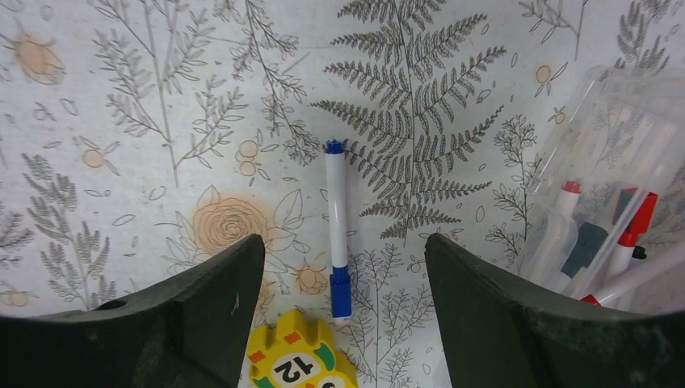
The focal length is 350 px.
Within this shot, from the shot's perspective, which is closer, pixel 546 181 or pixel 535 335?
pixel 535 335

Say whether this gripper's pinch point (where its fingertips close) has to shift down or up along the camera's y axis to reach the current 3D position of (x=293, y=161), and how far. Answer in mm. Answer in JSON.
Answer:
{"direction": "up", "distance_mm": 38}

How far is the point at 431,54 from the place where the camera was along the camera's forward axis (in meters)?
0.174

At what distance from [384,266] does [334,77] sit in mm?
115

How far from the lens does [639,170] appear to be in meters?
0.211

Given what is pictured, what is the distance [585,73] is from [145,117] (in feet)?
0.753

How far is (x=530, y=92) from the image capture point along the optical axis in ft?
0.613

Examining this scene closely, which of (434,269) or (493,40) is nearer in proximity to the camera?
(434,269)

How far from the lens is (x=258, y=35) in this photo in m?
0.163

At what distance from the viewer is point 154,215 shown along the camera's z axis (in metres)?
0.188

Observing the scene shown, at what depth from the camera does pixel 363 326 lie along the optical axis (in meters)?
0.231

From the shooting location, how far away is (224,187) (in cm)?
18.7

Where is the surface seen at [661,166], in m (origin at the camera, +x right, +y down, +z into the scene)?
(0.190, -0.019, 0.208)

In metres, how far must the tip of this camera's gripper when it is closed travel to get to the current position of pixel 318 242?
0.059

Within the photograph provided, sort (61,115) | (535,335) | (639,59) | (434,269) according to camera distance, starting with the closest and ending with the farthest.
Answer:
1. (535,335)
2. (434,269)
3. (61,115)
4. (639,59)

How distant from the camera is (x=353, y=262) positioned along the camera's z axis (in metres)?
0.212

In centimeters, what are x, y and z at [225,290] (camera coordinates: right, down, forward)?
(-3.5, 2.7, 10.2)

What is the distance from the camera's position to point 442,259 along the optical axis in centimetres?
12.2

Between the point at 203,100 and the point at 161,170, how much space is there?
4.3 centimetres

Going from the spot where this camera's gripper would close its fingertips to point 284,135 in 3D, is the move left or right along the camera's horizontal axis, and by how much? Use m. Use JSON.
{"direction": "left", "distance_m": 0.031}

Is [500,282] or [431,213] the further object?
[431,213]

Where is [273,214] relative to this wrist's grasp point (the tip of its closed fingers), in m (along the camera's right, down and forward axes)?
(-0.040, -0.009, 0.046)

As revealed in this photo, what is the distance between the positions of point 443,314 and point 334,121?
107 mm

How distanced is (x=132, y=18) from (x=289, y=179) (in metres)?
0.102

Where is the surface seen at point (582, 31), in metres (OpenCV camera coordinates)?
(0.122, -0.086, 0.179)

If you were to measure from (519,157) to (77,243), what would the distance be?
0.824 feet

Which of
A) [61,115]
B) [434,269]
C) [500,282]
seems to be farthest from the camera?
[61,115]
